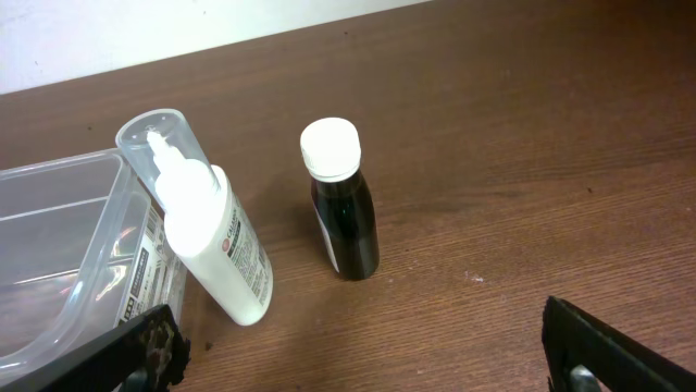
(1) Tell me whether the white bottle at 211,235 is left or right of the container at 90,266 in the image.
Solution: right
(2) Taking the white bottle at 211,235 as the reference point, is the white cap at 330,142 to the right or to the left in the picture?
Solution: right
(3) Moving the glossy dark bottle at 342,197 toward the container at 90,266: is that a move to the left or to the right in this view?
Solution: left
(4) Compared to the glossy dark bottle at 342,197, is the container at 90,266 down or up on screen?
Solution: down
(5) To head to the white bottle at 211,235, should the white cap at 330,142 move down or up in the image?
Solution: down
